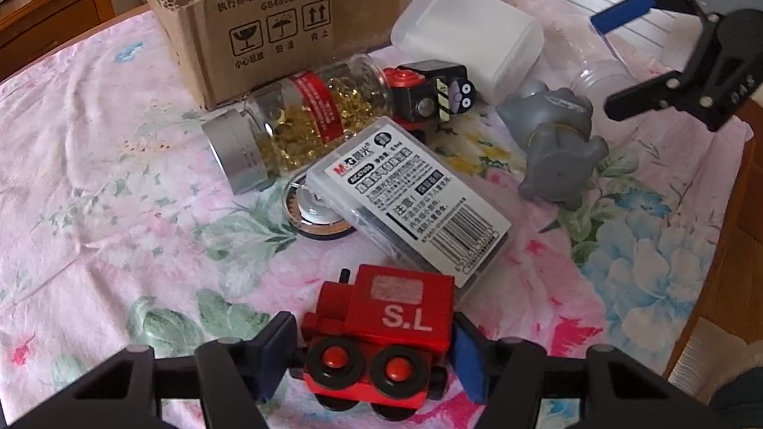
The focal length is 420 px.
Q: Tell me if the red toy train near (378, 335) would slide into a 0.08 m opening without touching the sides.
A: yes
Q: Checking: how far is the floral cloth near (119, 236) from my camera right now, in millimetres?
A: I'd say 190 mm.
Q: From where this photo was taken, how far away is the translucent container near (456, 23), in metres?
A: It's about 0.24 m away.
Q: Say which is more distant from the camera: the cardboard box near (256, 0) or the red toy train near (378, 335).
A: the cardboard box
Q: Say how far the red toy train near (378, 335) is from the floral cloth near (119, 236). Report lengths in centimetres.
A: It's about 15 cm.
